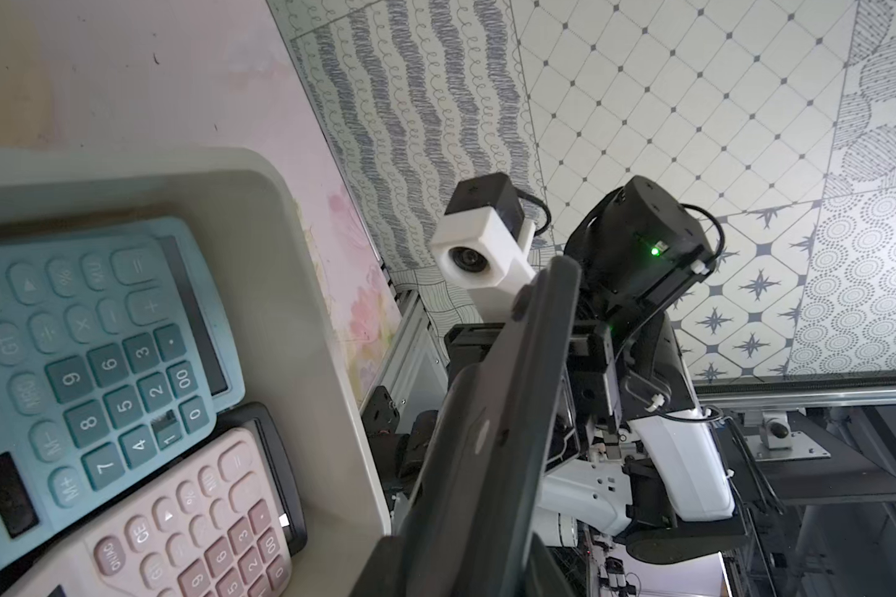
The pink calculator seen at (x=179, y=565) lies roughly 22.1 centimeters from the fingertips.
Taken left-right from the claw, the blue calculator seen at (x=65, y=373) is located 18.2 centimeters to the left.
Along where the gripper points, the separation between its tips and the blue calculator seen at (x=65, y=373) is 10.0 centimeters.
